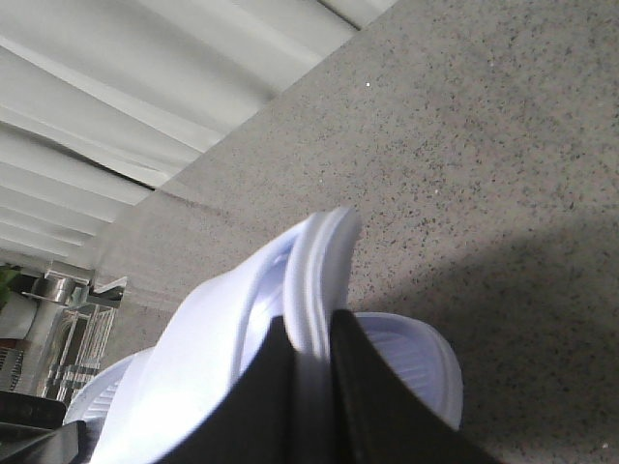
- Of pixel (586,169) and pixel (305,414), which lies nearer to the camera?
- Pixel (305,414) is closer.
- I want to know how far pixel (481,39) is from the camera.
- The camera is 35.0 centimeters from pixel (481,39).
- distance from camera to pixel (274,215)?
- Its depth is about 50.8 centimeters.
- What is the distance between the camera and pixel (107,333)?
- I'd say 84.6 centimeters.
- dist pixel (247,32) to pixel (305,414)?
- I get 53.4 centimeters.
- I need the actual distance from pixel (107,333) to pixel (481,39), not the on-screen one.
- Roughly 77.1 centimeters.
